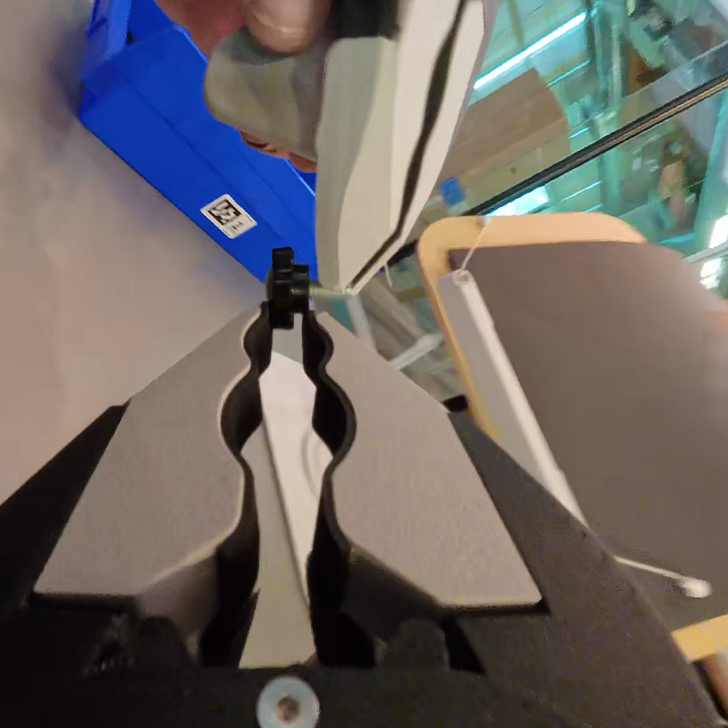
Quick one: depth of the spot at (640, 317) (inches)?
18.1 in
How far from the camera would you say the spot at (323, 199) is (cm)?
11.9 cm
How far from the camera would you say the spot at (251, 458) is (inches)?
14.2 in
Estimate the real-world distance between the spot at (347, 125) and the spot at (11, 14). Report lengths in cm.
36.2 cm
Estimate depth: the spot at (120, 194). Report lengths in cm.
34.4 cm
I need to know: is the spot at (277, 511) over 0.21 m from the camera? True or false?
true
